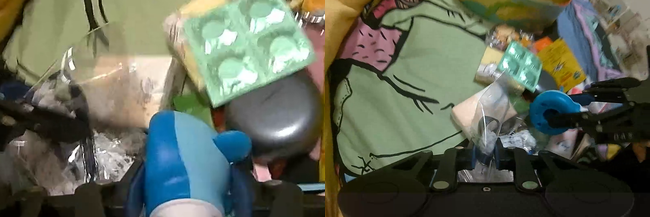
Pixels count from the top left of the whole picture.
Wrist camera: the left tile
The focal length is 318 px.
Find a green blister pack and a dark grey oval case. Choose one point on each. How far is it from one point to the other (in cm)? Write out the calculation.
Green blister pack: at (246, 42), depth ≈ 19.8 cm
Dark grey oval case: at (280, 119), depth ≈ 16.8 cm
Offset in the image plane ≈ 4.8 cm
Depth offset = 19.8 - 16.8 = 3.0 cm
Distance = sqrt(offset in the image plane^2 + depth offset^2) = sqrt(4.8^2 + 3.0^2) = 5.7 cm
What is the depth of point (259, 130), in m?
0.170
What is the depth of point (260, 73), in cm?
18.4
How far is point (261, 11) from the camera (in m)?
0.202
